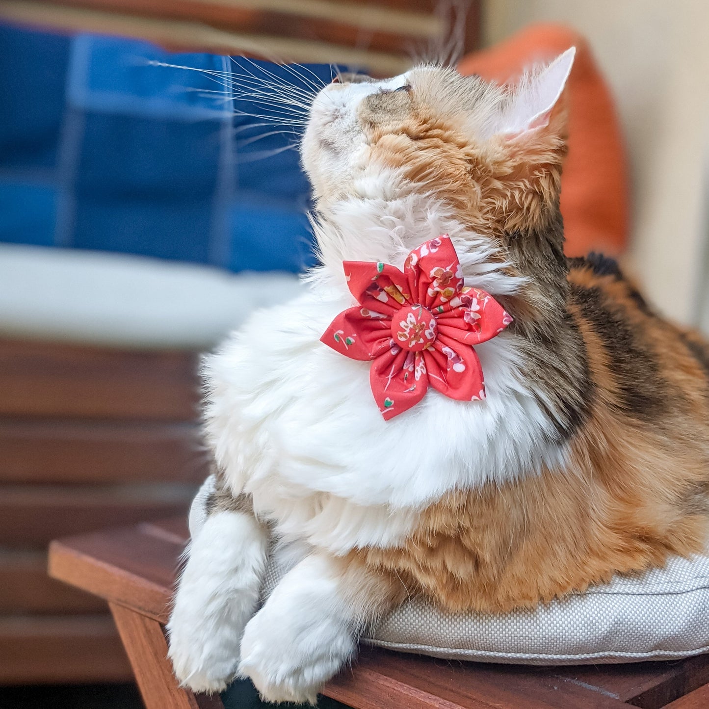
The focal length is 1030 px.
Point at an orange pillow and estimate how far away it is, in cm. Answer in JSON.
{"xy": [586, 135], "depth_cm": 91.7}
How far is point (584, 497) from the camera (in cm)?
48.6
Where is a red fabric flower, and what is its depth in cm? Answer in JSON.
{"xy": [417, 328], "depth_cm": 45.9}
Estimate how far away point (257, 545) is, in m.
0.493
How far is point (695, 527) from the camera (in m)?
0.520
